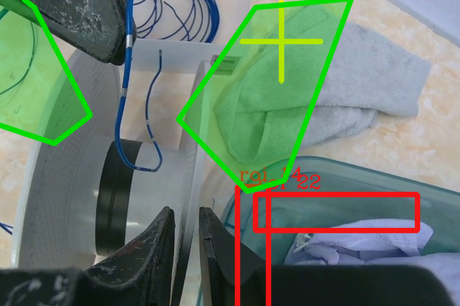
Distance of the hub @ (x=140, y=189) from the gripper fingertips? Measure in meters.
roughly 0.043 m
